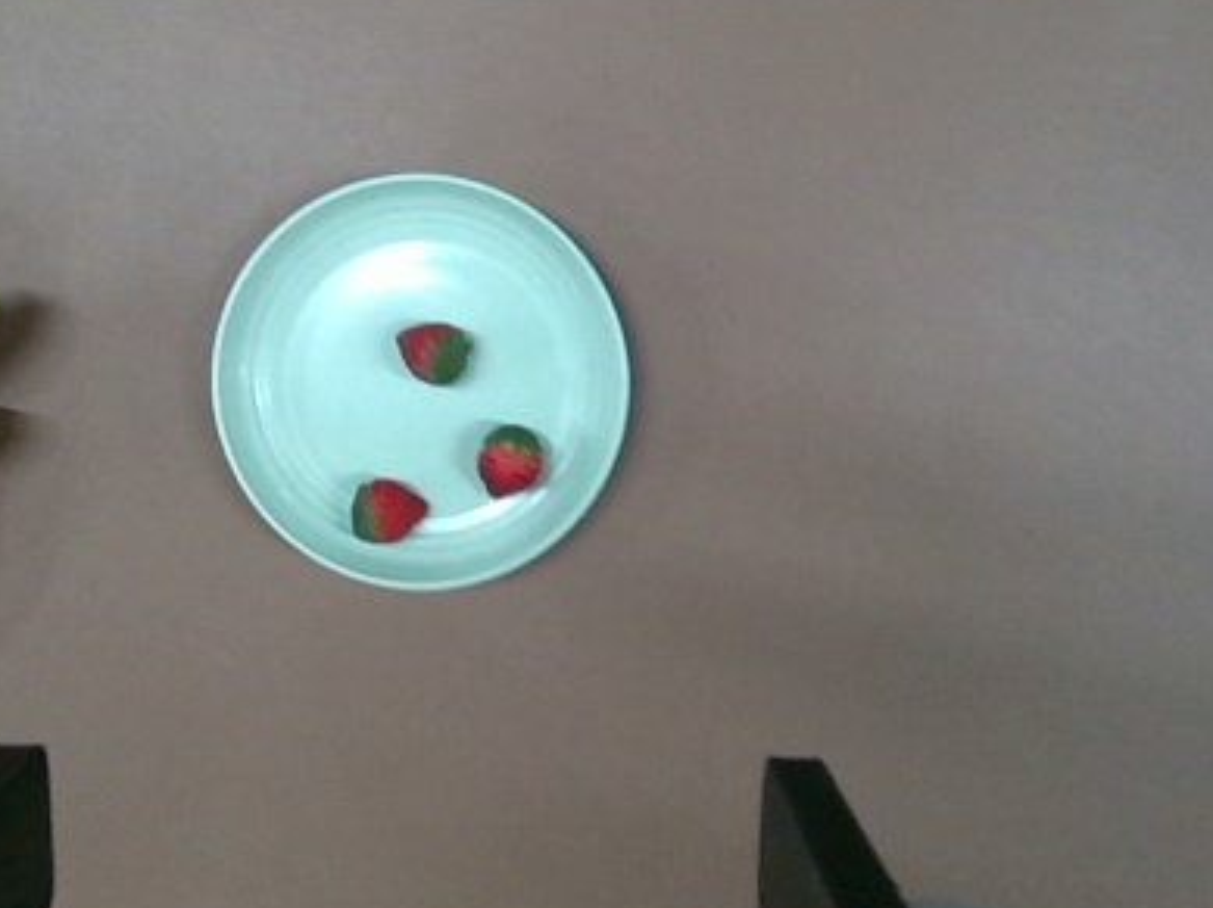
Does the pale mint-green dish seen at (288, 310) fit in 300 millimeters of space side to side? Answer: yep
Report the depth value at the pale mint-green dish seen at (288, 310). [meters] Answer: 0.589
